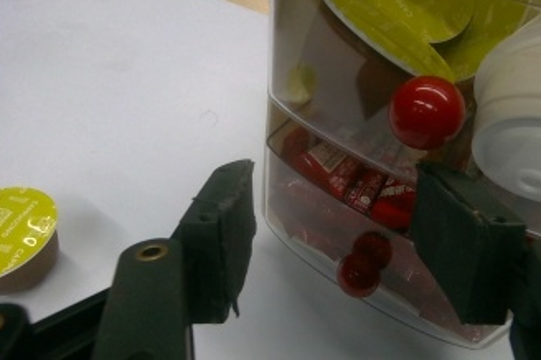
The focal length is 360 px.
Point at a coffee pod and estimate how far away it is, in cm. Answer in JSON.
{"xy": [4, 220], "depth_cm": 16.7}
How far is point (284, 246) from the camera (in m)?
0.21
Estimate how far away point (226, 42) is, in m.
0.38
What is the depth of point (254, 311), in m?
0.18
